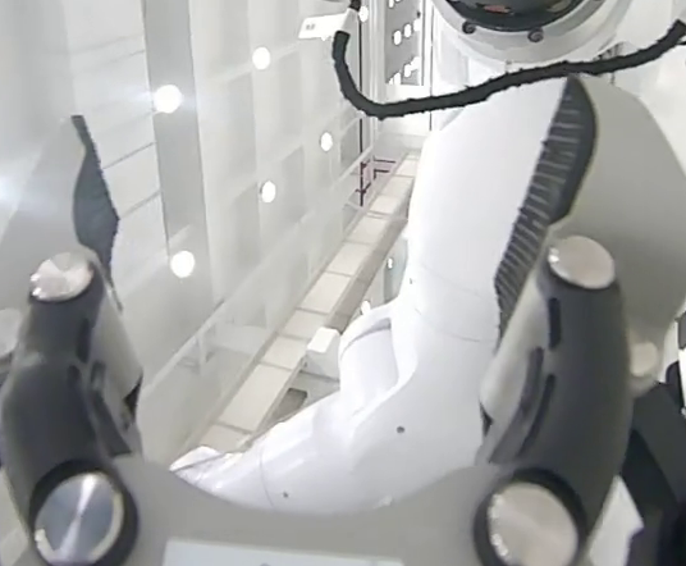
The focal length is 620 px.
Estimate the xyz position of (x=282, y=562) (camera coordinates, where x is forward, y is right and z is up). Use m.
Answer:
(0.064, -0.006, -0.025)

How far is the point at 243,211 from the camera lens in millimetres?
5669

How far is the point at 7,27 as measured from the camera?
3.242 meters

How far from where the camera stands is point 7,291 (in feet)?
0.301

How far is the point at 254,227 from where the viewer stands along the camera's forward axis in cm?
584.2

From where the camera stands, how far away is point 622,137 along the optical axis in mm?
99

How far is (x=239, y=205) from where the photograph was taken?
5.593 m

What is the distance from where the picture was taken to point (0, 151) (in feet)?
11.492

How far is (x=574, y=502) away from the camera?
7.3cm

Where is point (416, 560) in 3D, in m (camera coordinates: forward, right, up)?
(0.065, 0.007, -0.025)

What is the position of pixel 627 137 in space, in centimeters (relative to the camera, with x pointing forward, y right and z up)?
(9.9, 4.6, 2.3)

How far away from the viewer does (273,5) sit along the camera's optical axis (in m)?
5.216
